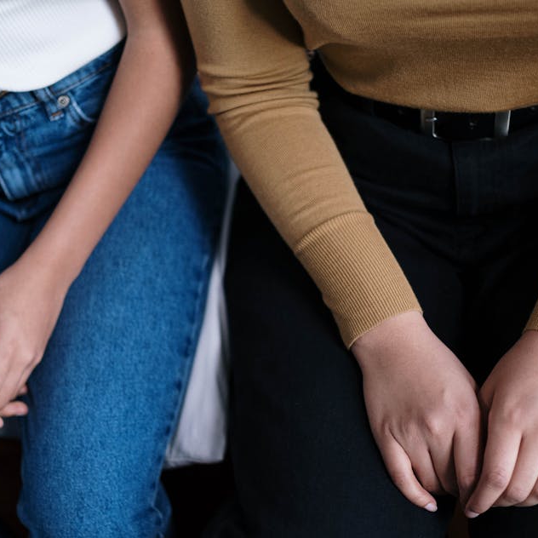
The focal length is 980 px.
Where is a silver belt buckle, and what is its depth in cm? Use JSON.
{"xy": [434, 117], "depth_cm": 72.7}
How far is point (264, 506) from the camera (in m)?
0.685
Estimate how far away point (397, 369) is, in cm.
67.4
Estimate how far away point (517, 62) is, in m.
0.686
